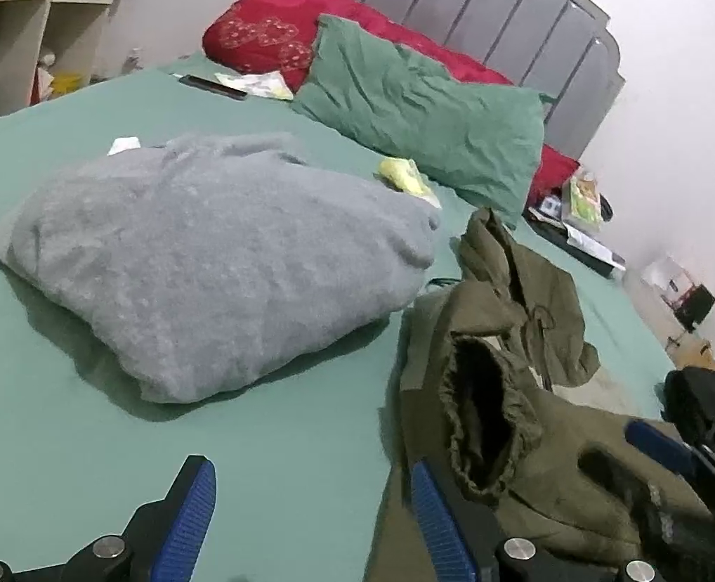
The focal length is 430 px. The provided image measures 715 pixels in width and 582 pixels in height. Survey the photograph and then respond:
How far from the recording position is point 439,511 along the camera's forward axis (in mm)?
89

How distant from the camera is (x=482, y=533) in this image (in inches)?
3.05

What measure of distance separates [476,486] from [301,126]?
799 millimetres

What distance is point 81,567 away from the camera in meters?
0.06

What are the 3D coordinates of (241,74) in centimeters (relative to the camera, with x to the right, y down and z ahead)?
(-29.7, -59.8, 104.8)

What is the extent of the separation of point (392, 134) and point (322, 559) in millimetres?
904

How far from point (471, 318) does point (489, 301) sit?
3.7 centimetres

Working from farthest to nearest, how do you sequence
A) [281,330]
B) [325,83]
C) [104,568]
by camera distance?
[325,83] > [281,330] > [104,568]

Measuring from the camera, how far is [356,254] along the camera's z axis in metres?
0.28

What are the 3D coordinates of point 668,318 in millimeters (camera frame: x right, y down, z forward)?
(1520, 74, 1713)

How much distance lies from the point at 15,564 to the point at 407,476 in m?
0.23

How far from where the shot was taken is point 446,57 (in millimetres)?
1170

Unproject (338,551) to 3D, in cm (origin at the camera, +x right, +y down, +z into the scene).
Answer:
(-0.8, 13.8, 20.1)

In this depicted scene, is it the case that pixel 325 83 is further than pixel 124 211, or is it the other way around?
pixel 325 83

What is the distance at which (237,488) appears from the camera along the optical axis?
0.20 meters

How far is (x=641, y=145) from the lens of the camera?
1.60 meters

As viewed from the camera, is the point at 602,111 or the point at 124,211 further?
the point at 602,111

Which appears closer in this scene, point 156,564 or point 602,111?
point 156,564

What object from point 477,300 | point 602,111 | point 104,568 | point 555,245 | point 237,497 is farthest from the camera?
point 602,111

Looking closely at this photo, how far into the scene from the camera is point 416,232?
333 millimetres

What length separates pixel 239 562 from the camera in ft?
0.56

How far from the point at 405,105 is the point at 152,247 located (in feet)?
2.86

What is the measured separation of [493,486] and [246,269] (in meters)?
0.19
